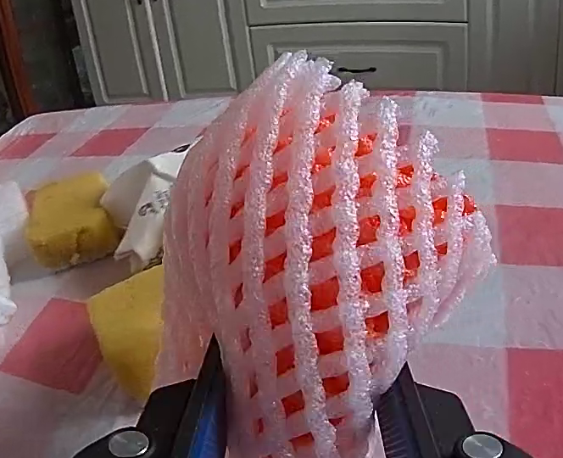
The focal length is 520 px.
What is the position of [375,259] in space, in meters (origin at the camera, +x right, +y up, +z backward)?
(0.017, -0.005, -0.093)

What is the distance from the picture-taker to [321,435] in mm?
93

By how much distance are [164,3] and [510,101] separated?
5.377 ft

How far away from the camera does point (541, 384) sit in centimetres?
17.8

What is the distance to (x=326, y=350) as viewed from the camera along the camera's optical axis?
0.093m

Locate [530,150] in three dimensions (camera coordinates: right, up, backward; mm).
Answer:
(174, 55, -335)

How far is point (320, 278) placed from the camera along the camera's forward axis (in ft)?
0.303

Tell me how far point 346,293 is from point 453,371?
12.4 centimetres

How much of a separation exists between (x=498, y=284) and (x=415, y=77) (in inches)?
59.47

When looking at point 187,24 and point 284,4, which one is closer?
point 284,4

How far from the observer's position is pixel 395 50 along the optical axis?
1.584m

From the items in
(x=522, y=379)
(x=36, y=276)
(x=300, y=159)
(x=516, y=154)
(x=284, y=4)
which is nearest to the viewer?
(x=300, y=159)

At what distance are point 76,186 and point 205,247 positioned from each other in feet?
0.755

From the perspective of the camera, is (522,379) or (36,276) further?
(36,276)

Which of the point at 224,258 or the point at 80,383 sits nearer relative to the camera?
the point at 224,258

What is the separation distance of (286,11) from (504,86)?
754 millimetres

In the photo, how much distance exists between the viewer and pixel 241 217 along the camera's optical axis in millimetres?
98

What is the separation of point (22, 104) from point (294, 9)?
112.8 centimetres

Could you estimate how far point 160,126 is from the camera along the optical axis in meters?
0.454

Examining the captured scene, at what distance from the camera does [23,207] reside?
286 millimetres

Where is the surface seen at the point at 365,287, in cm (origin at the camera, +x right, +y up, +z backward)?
(1.5, -1.1, -9.3)

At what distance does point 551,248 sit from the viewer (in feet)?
0.803

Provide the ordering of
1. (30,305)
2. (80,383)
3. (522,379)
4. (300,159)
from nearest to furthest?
(300,159)
(522,379)
(80,383)
(30,305)
